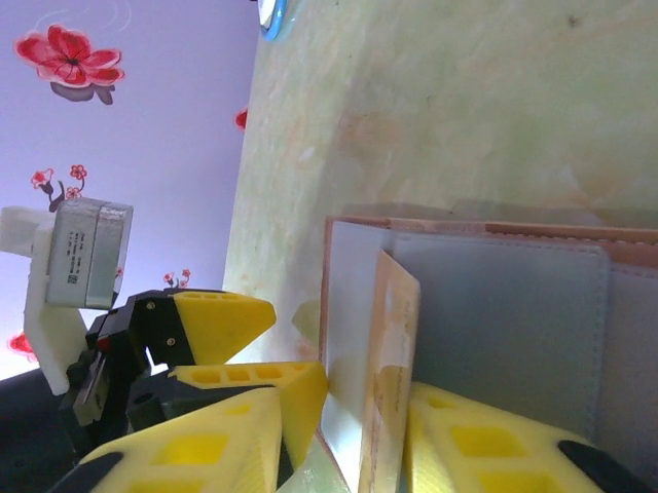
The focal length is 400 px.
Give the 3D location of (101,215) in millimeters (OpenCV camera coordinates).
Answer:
(-89, -12, 153)

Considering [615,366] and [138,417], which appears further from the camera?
[138,417]

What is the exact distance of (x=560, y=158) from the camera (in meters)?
0.087

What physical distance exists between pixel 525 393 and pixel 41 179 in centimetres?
63.1

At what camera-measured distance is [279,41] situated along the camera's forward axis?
383 mm

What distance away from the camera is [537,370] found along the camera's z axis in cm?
8.1

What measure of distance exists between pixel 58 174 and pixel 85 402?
499 millimetres

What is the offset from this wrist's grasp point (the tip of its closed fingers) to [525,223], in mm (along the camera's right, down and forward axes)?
(44, -42, 1)

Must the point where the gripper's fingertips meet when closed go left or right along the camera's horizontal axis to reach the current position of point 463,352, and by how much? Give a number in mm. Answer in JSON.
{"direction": "right", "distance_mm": 31}

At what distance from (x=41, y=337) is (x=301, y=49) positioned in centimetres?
25.3

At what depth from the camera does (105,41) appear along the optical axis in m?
0.516

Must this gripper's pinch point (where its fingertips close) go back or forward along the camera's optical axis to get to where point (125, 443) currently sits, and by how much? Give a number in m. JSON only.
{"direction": "back", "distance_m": 0.026}

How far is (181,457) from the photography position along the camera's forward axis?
73 millimetres

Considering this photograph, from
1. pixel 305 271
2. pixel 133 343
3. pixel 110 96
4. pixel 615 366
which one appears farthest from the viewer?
pixel 110 96

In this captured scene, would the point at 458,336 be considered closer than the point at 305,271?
Yes

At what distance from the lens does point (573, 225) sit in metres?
0.082

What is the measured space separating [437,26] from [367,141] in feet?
0.179

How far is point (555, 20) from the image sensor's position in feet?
0.300

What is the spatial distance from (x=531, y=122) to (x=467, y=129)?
0.076ft

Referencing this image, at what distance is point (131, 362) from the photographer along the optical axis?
196 millimetres

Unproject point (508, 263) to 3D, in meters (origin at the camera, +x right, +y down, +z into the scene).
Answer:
(0.040, 0.004, 0.090)

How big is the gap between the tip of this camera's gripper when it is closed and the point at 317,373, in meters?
0.076

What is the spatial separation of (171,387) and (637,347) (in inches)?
5.20

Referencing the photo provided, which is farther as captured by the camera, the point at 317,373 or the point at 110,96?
the point at 110,96

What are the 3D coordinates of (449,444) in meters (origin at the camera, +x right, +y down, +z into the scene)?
(0.019, 0.032, 0.065)

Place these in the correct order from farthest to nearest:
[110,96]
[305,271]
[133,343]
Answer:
[110,96], [305,271], [133,343]

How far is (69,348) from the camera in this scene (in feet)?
0.571
